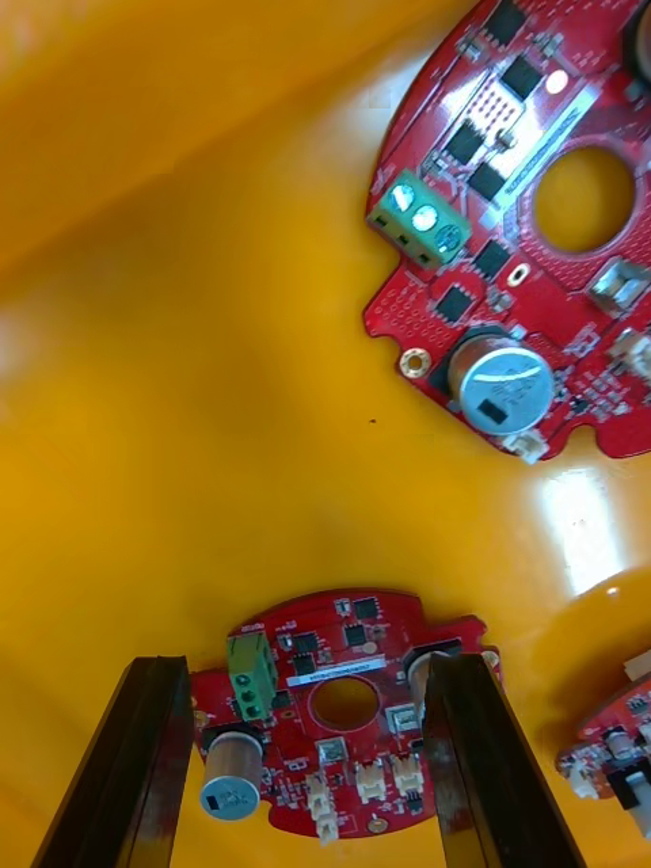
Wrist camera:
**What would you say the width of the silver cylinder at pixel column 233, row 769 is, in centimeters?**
1.5 centimeters

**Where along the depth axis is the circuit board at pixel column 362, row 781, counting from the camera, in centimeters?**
15.7 centimeters

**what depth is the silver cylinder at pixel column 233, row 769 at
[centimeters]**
14.0 centimeters

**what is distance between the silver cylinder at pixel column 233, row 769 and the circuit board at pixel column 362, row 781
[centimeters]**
4.2 centimeters

